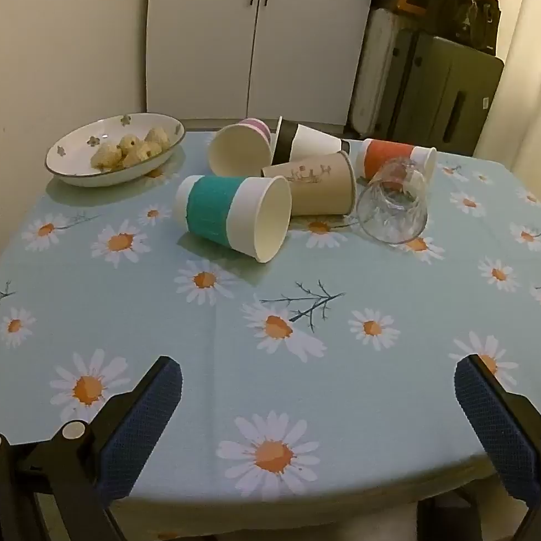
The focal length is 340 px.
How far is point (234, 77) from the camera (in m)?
1.369
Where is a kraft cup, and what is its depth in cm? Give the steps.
Position in the image: (323, 183)
Opposite edges: (305, 159), (317, 214)
Apparent size = sqrt((317 - 305)^2 + (214 - 159)^2) = 56 px
Physical size: about 5.7 cm
Depth = focal length * physical size / apparent size = 340 * 5.7 / 56 = 34.6 cm
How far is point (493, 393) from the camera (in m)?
0.081
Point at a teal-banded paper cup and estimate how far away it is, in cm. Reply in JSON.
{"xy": [240, 213], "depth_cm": 26.1}
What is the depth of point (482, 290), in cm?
32.4
